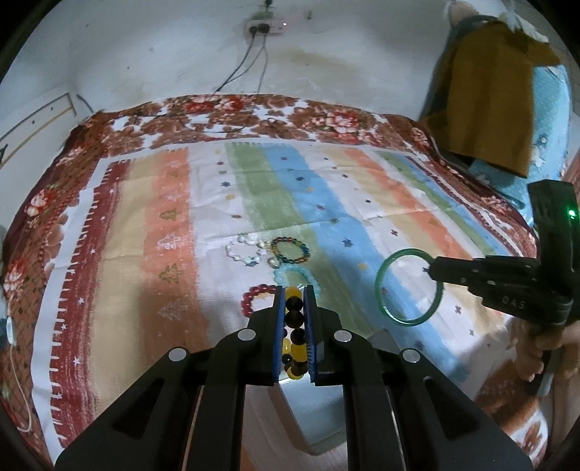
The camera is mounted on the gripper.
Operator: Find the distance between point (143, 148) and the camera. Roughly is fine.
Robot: 56 centimeters
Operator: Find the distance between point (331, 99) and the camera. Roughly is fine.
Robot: 104 centimeters
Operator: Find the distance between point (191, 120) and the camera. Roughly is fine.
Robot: 71 centimeters
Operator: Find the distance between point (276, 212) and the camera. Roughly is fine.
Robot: 46 centimeters
